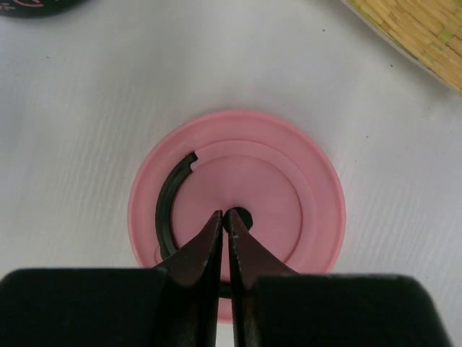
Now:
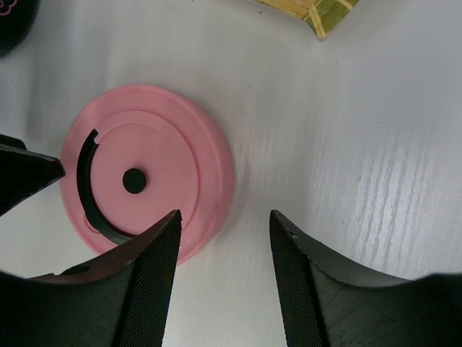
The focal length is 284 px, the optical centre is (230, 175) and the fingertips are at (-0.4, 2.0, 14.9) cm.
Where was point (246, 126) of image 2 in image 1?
[357, 176]
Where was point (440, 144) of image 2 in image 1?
out of view
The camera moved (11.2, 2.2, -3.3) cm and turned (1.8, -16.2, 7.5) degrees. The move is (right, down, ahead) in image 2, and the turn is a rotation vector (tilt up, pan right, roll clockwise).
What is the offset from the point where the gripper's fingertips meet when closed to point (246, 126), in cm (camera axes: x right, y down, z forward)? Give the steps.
In image 1: (357, 176)
Lens distortion: small
Without the rotation = (357, 176) rotated by (-1.8, 16.2, -7.5) degrees = (470, 160)
Parallax in x = 470 - 246 = 224 px
Pixels from centre = 470 - 230 = 240 px
Depth = (focal length * move right - pixels from centre * move ahead) / parallax = (284 * 11.2 - 240 * (-3.3)) / 224 = (3180.8 - (-792)) / 224 = 3972.8 / 224 = 17.7 cm
Right of the camera = (x - centre x) * depth / focal length = (246 - 230) * 17.7 / 284 = 1.0 cm
Down from the camera = (y - centre y) * depth / focal length = (126 - 175) * 17.7 / 284 = -3.1 cm
Offset = (right, down, depth) - fingertips = (1.0, -3.1, 17.7) - (-0.4, 2.0, 14.9) = (1.4, -5.1, 2.8) cm
Would the fingertips close on that exact spot? no
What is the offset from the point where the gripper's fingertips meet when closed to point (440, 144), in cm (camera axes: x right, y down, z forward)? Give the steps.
In image 1: out of view, so can't triangulate
Estimated depth ≈ 14.9 cm
Right of the camera ≈ 11.2 cm
Down from the camera ≈ -1.7 cm
Offset = (right, down, depth) - fingertips = (11.2, -1.7, 14.9) - (-0.4, 2.0, 14.9) = (11.6, -3.7, 0.0) cm
Would the fingertips close on that exact spot? no
